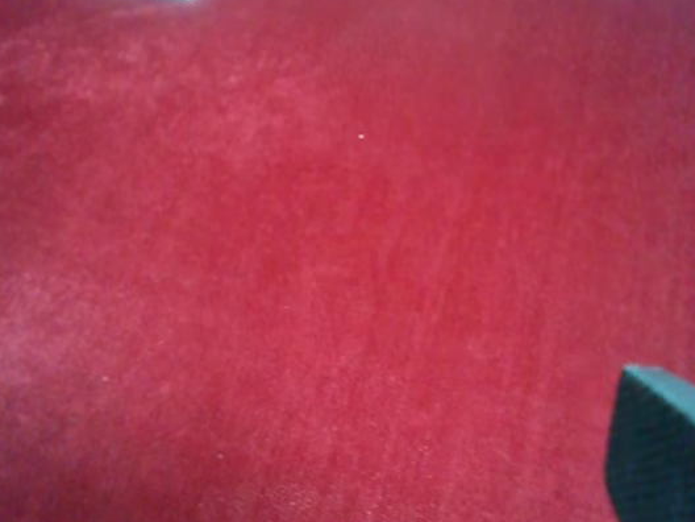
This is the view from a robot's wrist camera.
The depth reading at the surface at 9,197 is 45.6 centimetres.
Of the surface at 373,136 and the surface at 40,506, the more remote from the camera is the surface at 373,136.
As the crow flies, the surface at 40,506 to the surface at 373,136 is 27.0 centimetres.
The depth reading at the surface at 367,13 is 55.3 centimetres.
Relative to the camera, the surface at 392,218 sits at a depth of 44.9 centimetres.
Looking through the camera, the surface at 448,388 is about 39.1 centimetres away.
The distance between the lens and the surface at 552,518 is 35.6 centimetres.
